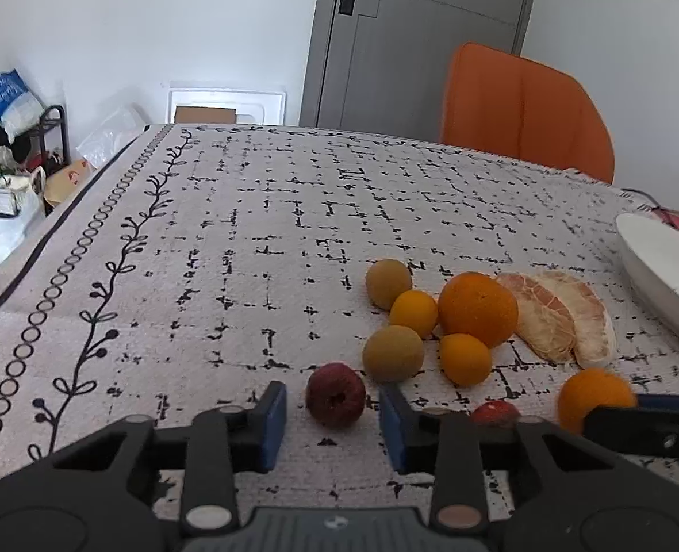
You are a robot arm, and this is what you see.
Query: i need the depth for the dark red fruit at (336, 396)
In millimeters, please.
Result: approximately 160 mm
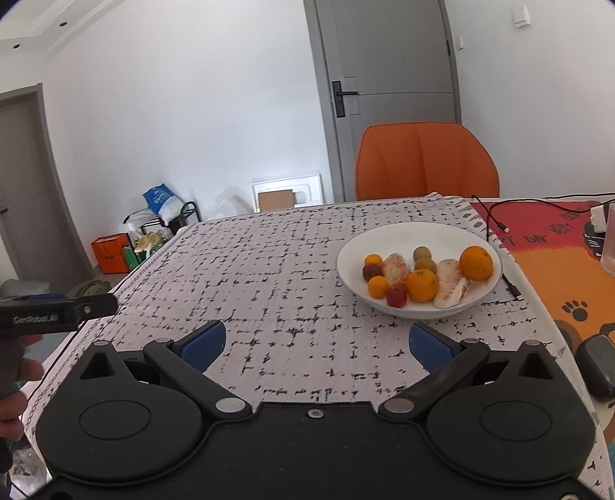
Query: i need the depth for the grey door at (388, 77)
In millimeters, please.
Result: approximately 1470 mm
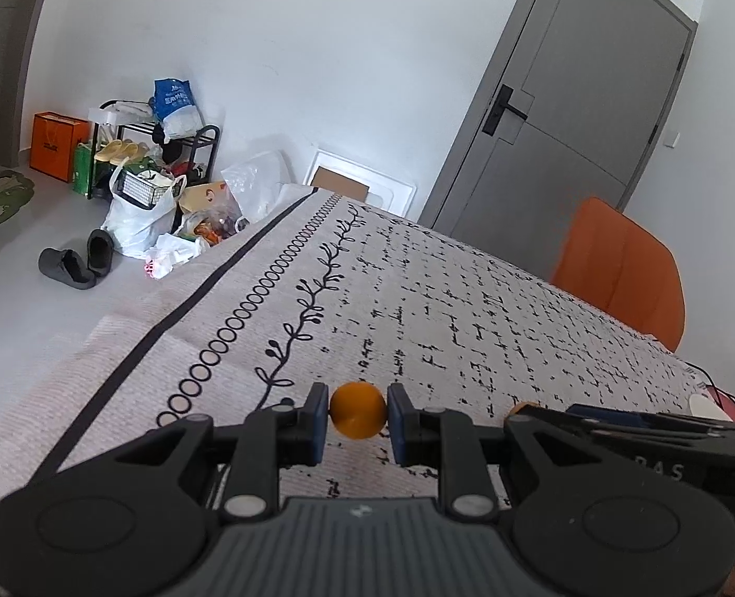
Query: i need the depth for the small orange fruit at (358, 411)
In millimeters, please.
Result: approximately 132 mm
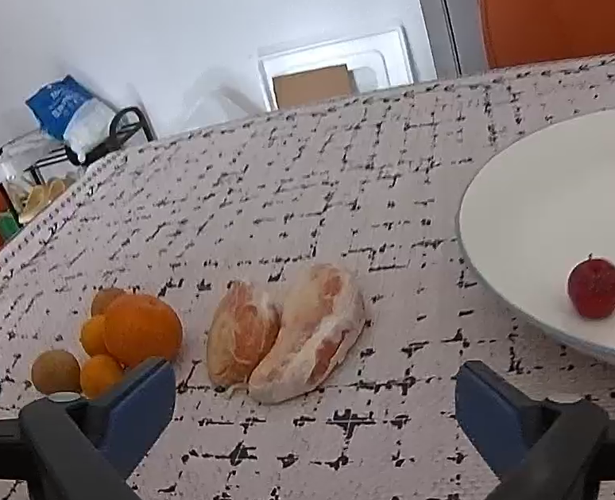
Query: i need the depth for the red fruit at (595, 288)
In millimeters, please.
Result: approximately 219 mm
